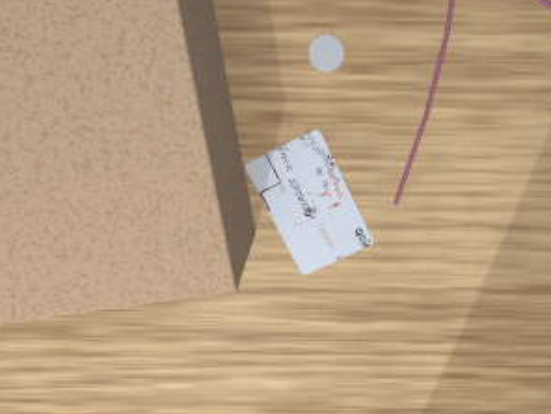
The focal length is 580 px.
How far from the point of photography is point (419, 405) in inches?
16.54

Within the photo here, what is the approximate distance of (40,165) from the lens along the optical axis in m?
0.288

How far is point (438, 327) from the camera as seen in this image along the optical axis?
15.85 inches

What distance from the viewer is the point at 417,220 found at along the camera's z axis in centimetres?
38.3

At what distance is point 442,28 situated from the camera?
1.149 feet

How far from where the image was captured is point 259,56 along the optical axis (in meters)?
0.363

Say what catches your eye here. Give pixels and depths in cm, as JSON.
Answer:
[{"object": "box", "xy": [66, 71], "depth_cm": 27.5}, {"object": "coin", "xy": [326, 53], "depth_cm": 35.7}, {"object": "card", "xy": [309, 202], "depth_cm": 38.4}]

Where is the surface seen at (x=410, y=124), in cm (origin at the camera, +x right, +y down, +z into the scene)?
(8.6, -5.3, 36.7)

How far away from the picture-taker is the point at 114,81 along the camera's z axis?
0.902ft

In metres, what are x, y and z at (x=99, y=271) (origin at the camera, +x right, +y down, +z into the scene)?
(-0.088, 0.032, 0.301)

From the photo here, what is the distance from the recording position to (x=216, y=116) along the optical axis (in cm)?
31.5
